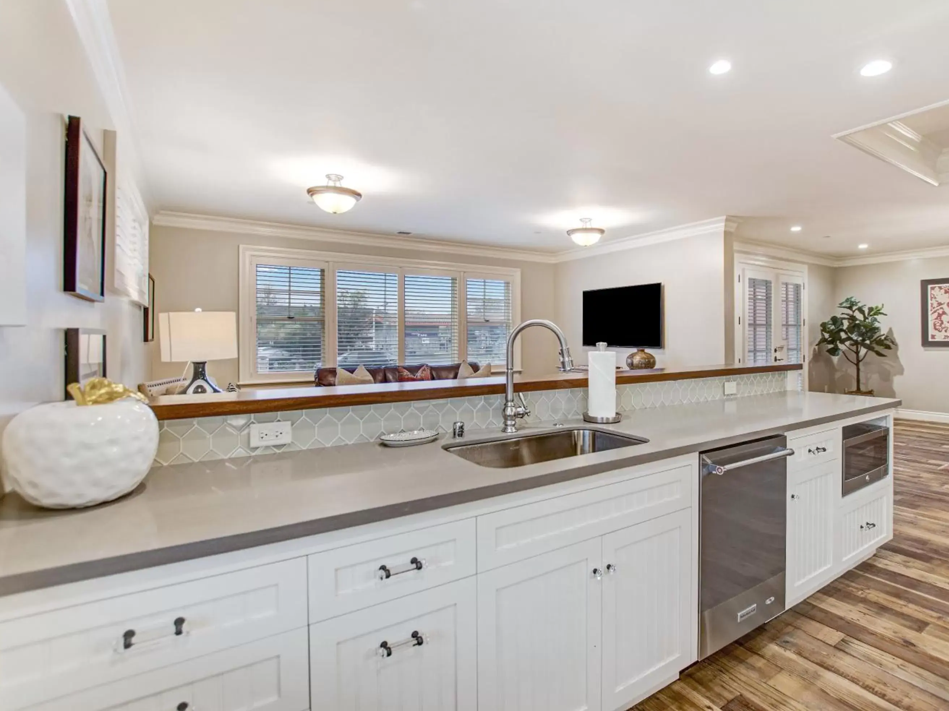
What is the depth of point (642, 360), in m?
4.391
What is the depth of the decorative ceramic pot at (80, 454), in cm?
98.7
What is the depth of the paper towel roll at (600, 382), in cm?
210.5
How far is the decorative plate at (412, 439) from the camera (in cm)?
168.5
